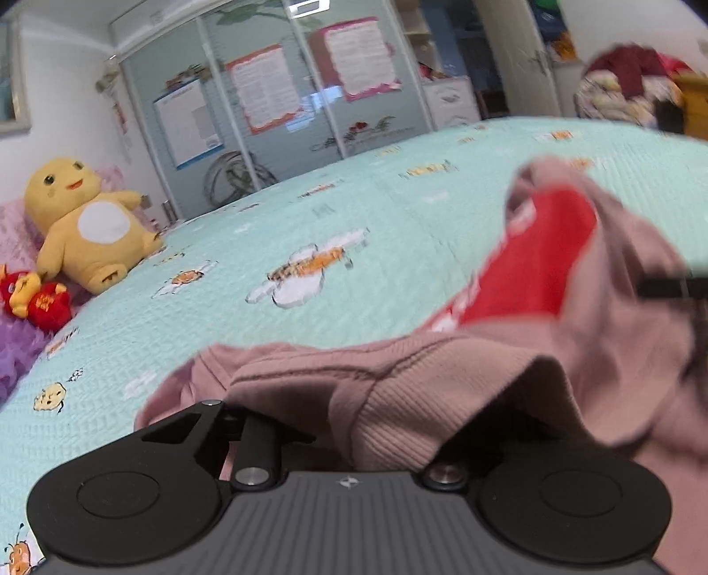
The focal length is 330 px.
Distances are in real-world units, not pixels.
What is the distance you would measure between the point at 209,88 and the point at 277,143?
706 millimetres

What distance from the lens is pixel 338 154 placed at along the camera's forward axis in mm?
2222

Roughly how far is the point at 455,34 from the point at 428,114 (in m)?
1.963

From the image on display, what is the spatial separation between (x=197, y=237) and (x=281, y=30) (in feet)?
6.133

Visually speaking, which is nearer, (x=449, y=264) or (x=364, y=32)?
(x=449, y=264)

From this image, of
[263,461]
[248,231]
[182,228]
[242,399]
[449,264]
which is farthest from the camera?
[182,228]

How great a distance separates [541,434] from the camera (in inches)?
2.66

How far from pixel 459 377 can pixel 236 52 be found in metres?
2.649

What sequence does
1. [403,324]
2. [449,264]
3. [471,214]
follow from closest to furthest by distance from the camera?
[403,324]
[449,264]
[471,214]

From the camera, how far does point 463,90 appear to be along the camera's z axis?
2.214 m

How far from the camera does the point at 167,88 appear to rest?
1835 millimetres

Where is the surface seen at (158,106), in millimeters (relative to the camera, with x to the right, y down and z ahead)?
(-1448, -1481, 1884)

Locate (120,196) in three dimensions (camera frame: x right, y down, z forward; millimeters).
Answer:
(-877, -400, 999)

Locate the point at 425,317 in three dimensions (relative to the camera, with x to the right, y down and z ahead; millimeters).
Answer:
(65, 15, 270)

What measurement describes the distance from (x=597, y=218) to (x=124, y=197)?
54.19 inches

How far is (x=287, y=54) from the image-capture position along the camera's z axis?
185.2 centimetres

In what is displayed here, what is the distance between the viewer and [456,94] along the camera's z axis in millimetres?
2212

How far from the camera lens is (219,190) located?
2.253m

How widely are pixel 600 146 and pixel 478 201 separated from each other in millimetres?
733

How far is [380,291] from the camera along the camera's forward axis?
0.336 m

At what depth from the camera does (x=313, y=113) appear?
6.815 feet

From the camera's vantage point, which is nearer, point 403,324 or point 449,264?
point 403,324

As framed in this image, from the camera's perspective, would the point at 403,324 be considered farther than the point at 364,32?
No
